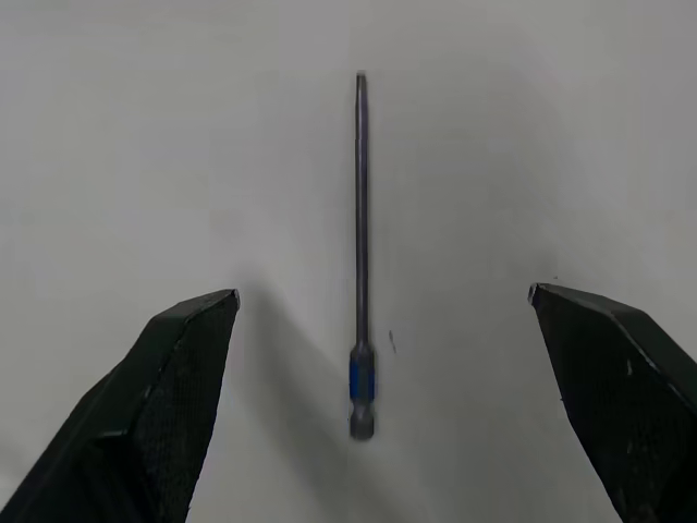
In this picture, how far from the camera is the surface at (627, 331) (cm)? 6.8
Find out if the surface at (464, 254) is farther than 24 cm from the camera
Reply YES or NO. NO.
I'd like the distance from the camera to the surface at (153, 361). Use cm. 6.5
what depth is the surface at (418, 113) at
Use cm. 12.1
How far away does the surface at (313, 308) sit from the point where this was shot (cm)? 11.7
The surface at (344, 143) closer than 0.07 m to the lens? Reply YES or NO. NO.
